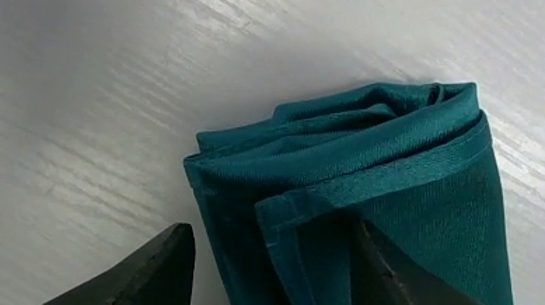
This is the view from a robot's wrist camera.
The straight-line distance between the gripper tips and the cloth seen at (397, 158) is 0.039 m.
